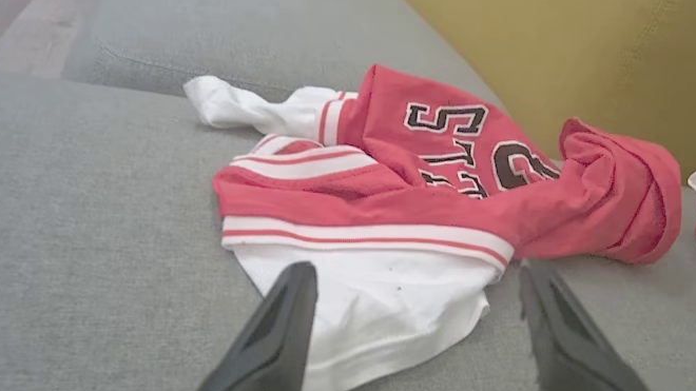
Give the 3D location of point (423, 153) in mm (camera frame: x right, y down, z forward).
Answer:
(54, -29, 362)

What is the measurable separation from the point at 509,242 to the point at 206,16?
0.49 meters

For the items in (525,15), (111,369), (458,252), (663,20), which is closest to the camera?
(111,369)

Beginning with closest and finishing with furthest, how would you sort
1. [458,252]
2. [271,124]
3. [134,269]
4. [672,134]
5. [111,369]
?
[111,369]
[134,269]
[458,252]
[271,124]
[672,134]

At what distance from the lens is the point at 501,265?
0.888 ft

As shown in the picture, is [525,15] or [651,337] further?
[525,15]

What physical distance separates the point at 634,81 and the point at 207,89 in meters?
0.53

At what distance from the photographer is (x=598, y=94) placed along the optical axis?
2.141 ft

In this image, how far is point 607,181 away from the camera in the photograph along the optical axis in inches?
12.74

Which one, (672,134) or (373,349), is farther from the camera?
(672,134)

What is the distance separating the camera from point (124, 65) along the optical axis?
21.69 inches

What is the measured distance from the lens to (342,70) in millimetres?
633

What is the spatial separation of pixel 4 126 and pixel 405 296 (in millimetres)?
253

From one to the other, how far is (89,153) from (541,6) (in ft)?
2.24

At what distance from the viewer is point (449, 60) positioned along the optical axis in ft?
2.64

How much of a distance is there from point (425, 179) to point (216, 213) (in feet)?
0.42

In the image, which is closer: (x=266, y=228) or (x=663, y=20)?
(x=266, y=228)

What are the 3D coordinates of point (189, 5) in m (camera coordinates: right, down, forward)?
(-0.183, -0.221, 0.644)

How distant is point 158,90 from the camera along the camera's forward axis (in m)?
0.55

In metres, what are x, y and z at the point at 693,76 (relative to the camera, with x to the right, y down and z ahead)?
(0.445, -0.156, 0.621)

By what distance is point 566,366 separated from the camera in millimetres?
74

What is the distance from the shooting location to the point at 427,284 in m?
0.25

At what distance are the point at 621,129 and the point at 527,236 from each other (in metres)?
0.46
